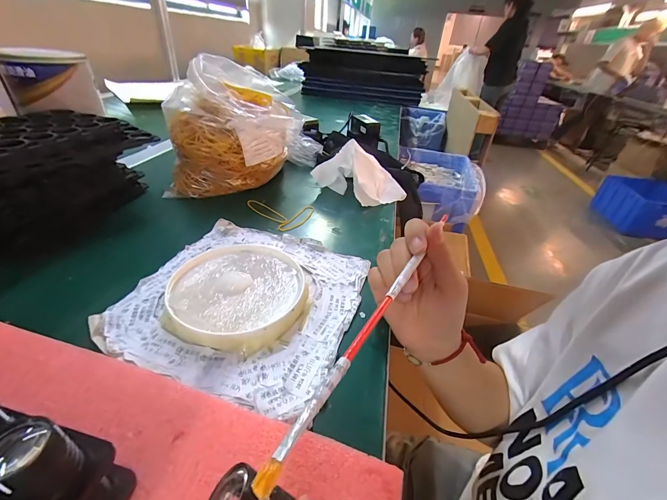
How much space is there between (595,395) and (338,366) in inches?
8.38

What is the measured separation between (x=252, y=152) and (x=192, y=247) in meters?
0.165

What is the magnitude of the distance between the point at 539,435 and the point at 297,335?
0.758 feet

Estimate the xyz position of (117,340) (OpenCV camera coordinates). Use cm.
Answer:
(-16.7, 7.0, 23.5)

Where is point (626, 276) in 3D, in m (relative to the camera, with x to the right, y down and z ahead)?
(0.222, 0.020, 0.230)

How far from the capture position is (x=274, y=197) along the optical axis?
1.565 ft

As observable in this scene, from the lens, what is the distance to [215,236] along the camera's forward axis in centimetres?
36.0

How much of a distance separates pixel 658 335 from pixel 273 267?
299 millimetres

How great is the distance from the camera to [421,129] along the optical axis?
7.604 feet

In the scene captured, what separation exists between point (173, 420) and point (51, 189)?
29.4cm

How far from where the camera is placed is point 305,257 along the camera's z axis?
13.58 inches

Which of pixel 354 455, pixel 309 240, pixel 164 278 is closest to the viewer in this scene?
pixel 354 455

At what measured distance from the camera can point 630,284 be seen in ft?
0.739

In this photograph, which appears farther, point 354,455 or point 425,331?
point 425,331

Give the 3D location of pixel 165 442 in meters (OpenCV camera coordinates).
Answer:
(-0.098, 0.112, 0.177)

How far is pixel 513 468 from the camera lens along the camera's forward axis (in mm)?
268

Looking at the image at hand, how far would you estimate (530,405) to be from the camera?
0.289m

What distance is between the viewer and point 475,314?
886 millimetres

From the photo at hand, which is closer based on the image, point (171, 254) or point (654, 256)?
point (654, 256)

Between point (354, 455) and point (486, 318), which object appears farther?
point (486, 318)

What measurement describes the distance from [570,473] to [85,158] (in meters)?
0.519

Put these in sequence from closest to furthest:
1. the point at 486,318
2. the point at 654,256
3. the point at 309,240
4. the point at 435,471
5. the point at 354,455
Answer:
the point at 354,455
the point at 654,256
the point at 309,240
the point at 435,471
the point at 486,318

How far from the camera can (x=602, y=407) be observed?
0.217 metres
